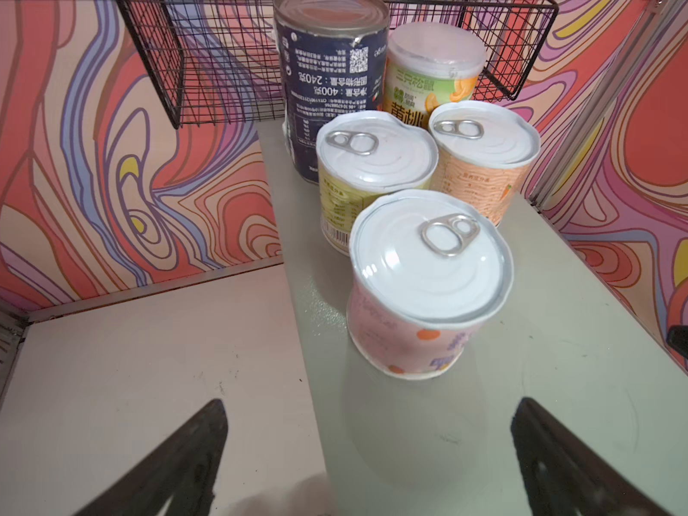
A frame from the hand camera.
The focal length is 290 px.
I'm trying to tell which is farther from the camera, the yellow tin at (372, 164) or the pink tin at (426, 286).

yellow tin

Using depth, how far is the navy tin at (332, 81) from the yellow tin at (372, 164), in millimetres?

60

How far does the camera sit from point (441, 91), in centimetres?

20.4

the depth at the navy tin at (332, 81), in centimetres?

18.2

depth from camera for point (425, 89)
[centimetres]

20.5

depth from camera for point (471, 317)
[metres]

0.114

